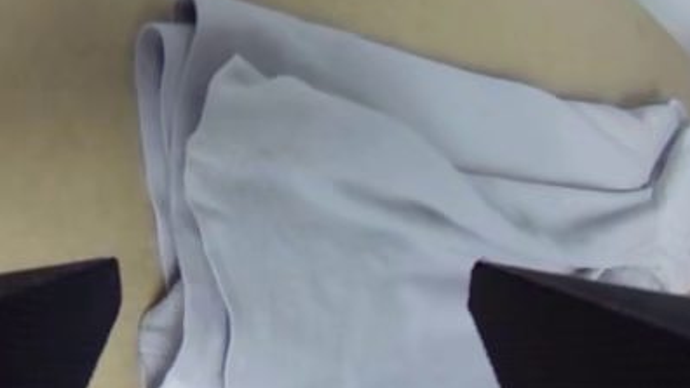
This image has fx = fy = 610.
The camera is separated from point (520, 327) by 9 cm.
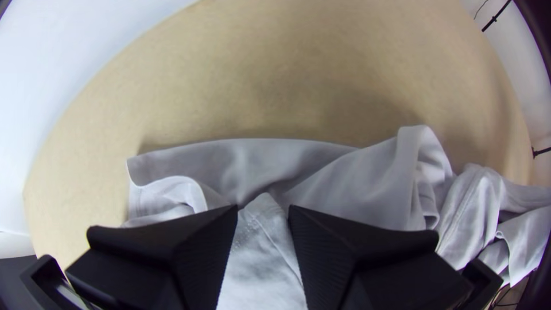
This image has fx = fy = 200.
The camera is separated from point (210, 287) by 7 cm.
